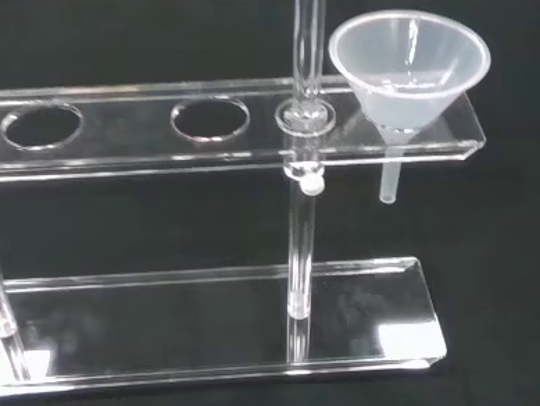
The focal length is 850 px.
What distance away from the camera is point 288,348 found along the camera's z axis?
0.596 m

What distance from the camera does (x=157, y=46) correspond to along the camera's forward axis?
0.897 m

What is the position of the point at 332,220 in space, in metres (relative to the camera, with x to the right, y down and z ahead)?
(0.051, 0.014, 0.697)

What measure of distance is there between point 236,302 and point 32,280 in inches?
6.19

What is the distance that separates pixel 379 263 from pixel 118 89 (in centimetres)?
25.5

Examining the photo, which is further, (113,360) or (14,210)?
(14,210)

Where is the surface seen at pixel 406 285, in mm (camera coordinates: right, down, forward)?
(102, 62, 641)

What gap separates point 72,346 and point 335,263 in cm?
20.5

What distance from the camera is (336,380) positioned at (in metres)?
0.578

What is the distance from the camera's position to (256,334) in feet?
1.985

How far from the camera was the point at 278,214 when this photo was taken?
2.310 ft

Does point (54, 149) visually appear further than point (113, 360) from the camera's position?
No

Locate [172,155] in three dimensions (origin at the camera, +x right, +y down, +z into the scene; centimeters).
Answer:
(-5.4, -2.7, 46.7)

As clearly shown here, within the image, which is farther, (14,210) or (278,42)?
(278,42)

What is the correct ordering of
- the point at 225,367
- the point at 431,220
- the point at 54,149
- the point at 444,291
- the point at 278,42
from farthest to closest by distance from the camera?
the point at 278,42, the point at 431,220, the point at 444,291, the point at 225,367, the point at 54,149

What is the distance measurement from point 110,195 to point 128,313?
0.137 meters

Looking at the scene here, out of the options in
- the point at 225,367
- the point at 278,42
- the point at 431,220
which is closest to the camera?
the point at 225,367

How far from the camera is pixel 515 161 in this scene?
0.755 meters

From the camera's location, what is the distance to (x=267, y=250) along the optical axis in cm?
67.1

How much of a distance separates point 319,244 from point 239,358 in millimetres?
129

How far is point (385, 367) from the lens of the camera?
585mm

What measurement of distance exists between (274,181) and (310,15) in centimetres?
30.2

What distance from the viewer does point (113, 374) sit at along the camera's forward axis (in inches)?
22.81
